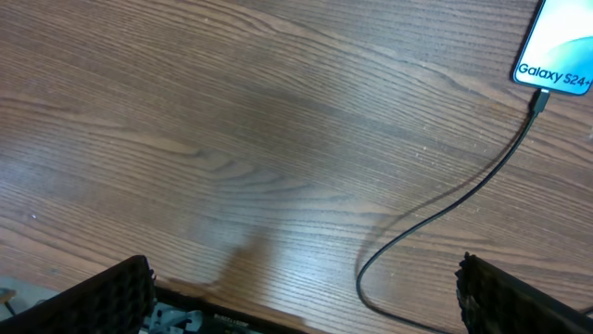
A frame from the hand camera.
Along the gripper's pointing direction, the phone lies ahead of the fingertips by 24.0 centimetres.
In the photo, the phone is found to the right of the gripper.
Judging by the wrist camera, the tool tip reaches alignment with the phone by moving up.
